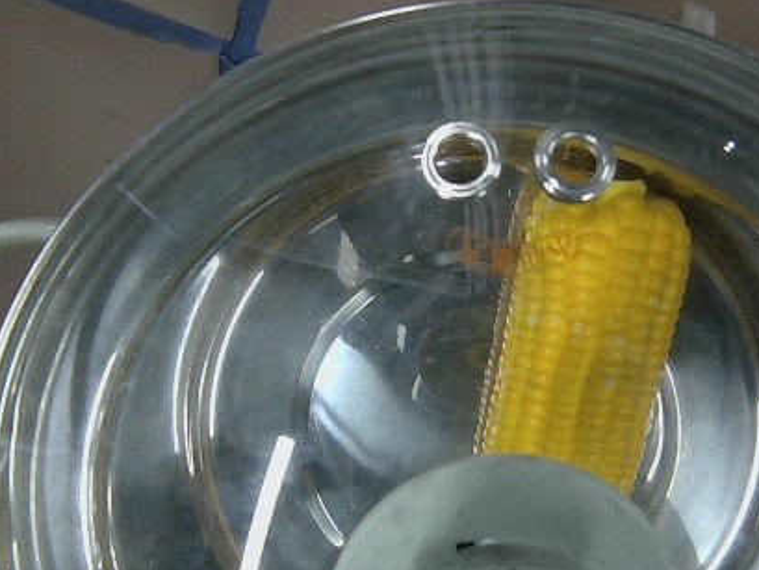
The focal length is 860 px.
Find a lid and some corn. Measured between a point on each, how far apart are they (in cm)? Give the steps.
Lid: at (245, 344), depth ≈ 25.9 cm
Corn: at (587, 316), depth ≈ 23.5 cm
Gap in the image plane ≈ 9.9 cm
Depth gap = 25.9 - 23.5 = 2.4 cm
Straight-line distance = sqrt(gap in the image plane^2 + depth gap^2) = sqrt(9.9^2 + 2.4^2) = 10.2 cm
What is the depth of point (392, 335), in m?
0.28
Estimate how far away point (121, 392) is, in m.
0.21
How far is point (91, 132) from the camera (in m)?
0.32
